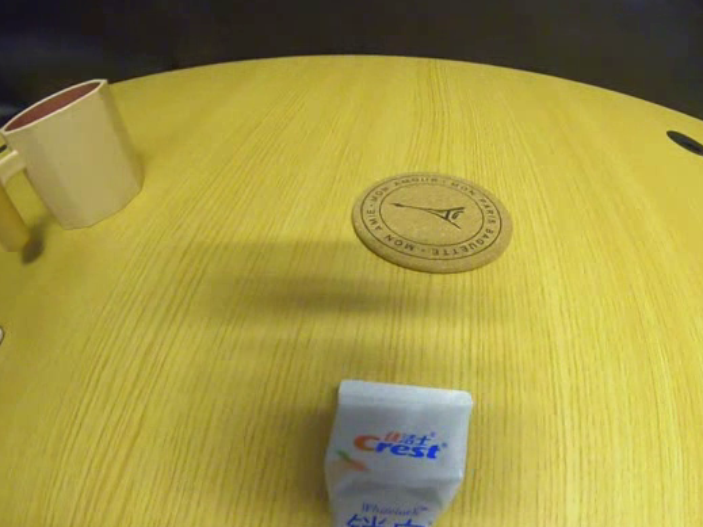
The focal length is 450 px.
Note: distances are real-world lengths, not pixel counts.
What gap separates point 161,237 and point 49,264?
0.088 m

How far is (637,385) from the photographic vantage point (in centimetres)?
17.8

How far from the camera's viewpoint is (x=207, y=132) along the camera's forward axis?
1.208 ft

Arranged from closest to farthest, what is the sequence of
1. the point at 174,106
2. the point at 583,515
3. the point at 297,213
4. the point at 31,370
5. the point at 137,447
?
the point at 583,515
the point at 137,447
the point at 31,370
the point at 297,213
the point at 174,106

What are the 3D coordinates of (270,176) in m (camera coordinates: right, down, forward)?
(-0.057, -0.072, 0.305)

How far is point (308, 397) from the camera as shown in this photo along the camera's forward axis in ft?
0.566

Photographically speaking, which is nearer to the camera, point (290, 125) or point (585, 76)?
point (290, 125)

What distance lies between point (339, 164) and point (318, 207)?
0.059 m

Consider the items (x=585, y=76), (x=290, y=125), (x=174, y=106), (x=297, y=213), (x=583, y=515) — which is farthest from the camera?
(x=585, y=76)

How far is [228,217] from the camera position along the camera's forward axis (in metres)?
0.272

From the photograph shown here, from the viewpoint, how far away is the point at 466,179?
11.97 inches

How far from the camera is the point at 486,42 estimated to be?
0.469 meters

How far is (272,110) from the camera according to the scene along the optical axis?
39.8 cm

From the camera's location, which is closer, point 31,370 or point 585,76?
point 31,370

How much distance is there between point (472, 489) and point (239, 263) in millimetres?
176

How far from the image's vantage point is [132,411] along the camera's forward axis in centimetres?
16.7

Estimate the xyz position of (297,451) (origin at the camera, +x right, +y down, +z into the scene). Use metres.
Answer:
(-0.022, 0.082, 0.154)

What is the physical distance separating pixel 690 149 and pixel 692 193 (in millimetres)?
123

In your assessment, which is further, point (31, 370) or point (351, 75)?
point (351, 75)

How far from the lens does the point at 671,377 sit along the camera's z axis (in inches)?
7.15

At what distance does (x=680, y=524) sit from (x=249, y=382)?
0.698ft

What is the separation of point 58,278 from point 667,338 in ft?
1.231

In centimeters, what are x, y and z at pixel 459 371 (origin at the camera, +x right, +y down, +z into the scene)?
(4.9, 5.4, 18.4)
